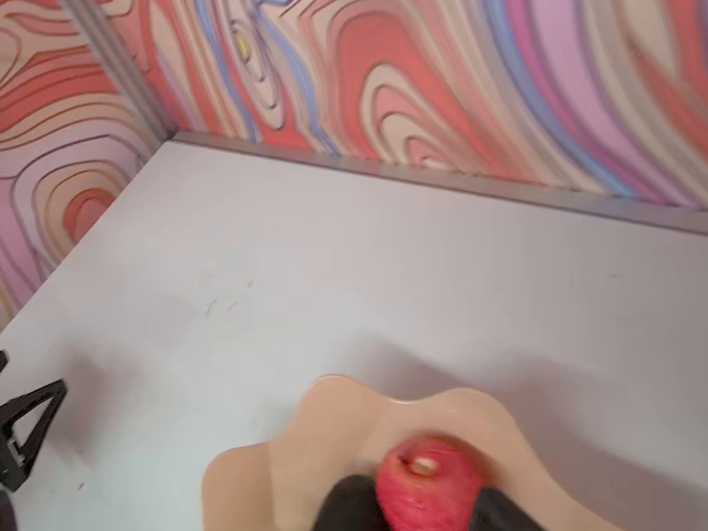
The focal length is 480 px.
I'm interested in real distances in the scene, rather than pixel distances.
**Question:** Distance of the spot at [563, 172] relative to the spot at [302, 273]? No need to be exact.
**Answer:** ~25 cm

**Question:** What distance separates the spot at [242, 336] from the camera? No need to be exact.
**Answer:** ~46 cm

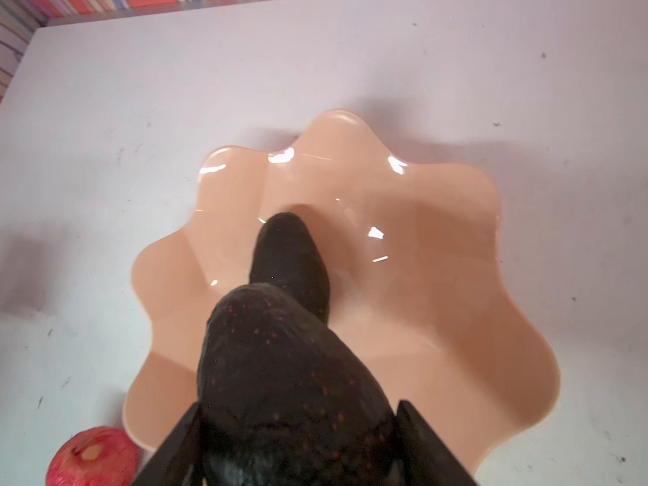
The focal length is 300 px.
**Question:** Distance of the spot at [594, 77] relative to the spot at [176, 285]? No need to be exact.
**Answer:** ~35 cm

**Question:** What distance separates the spot at [176, 285] from the camera? No need to be exact.
**Answer:** ~22 cm

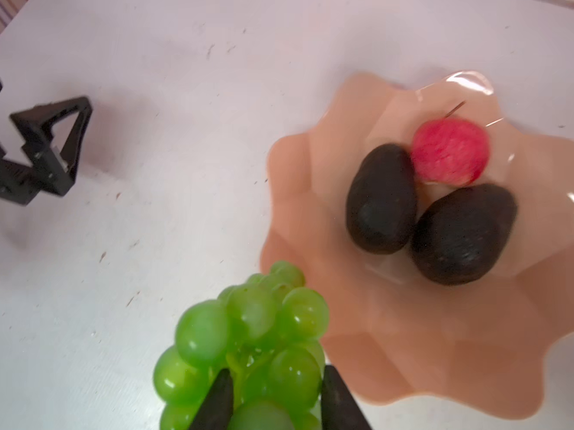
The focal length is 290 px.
**Question:** Distance of the spot at [151, 74] relative to the spot at [114, 203]? No need to be exact.
**Answer:** ~16 cm

**Question:** What distance separates the spot at [541, 250] from the camera? No need to be exact.
**Answer:** ~24 cm

